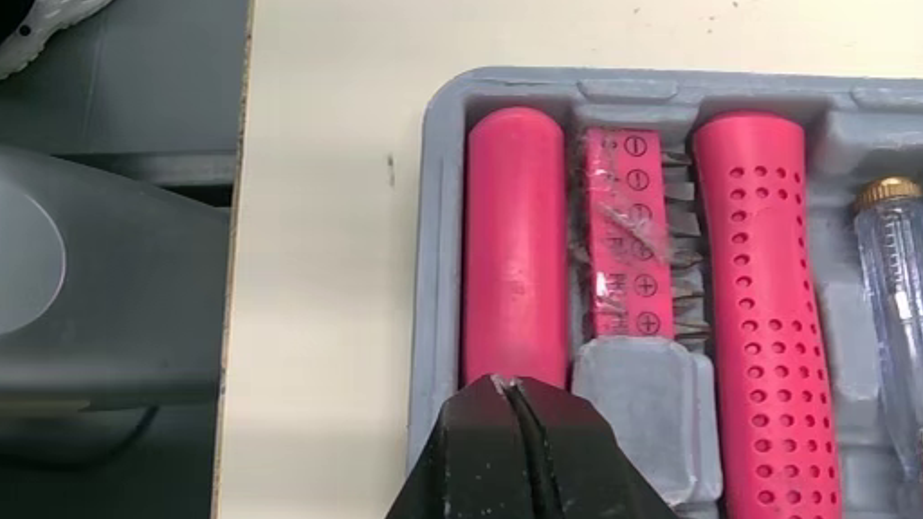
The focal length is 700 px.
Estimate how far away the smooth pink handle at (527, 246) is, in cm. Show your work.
Real span ≈ 2.1 cm
Edge pixels: (463, 245), (567, 247)
Span in pixels = √((567 - 463)² + (247 - 245)²) = 104 px
Depth = focal length × real span / span in pixels = 700 × 2.1 / 104 = 14.1 cm
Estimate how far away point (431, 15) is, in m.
0.172
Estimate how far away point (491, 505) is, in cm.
6.4
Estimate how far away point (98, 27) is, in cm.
95.5
